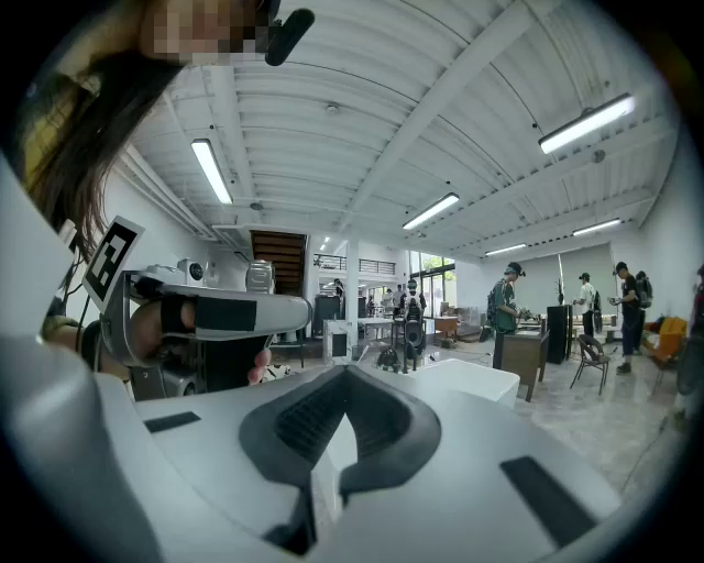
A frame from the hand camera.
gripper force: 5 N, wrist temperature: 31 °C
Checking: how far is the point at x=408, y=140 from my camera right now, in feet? roughly 4 feet
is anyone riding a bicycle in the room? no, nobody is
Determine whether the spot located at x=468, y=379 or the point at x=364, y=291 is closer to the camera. the spot located at x=468, y=379
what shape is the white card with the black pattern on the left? roughly square
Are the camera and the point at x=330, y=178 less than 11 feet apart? yes
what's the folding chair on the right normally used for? sitting on
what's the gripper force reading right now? 5 N
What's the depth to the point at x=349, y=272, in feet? roughly 12 feet
